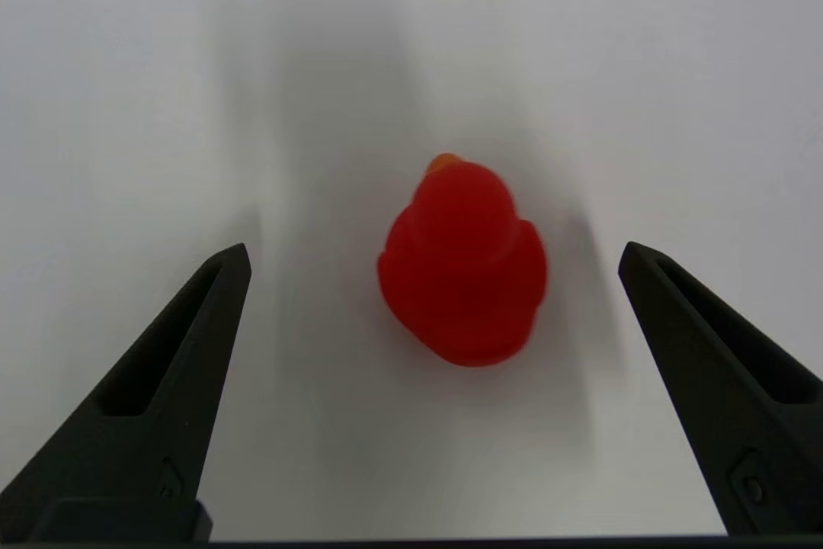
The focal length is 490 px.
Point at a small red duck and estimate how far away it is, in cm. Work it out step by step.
Position in the image: (462, 266)
Edge pixels: (422, 343), (513, 199)
Apparent size = √((513 - 422)² + (343 - 199)²) = 170 px
Actual size ≈ 4.4 cm
Depth = focal length · actual size / apparent size = 490 · 4.4 / 170 = 12.7 cm
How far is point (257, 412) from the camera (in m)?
0.141
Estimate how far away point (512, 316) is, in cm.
12.6
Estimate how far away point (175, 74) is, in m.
0.167
